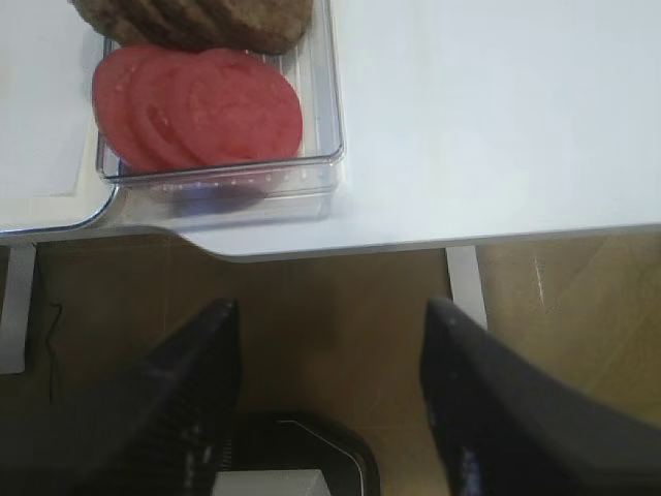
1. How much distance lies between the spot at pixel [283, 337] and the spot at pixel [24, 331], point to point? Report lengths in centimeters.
64.0 cm
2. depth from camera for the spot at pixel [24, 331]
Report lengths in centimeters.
124.9 cm
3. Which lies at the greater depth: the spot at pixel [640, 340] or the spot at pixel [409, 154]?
the spot at pixel [640, 340]
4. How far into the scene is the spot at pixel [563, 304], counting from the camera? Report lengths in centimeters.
116.5 cm
